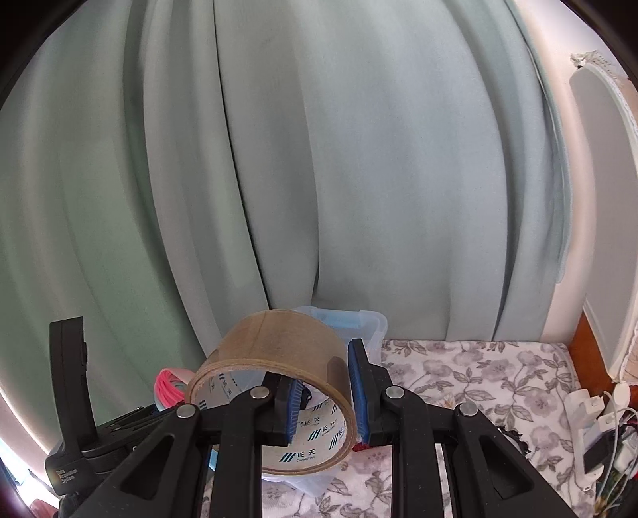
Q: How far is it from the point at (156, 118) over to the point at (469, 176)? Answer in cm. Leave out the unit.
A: 48.9
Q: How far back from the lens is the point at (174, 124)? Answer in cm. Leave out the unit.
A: 28.6
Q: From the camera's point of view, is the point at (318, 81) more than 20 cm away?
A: yep
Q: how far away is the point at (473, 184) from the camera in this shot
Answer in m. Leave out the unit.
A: 0.294
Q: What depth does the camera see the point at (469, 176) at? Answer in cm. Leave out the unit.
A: 29.2
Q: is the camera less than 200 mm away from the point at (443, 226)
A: nope
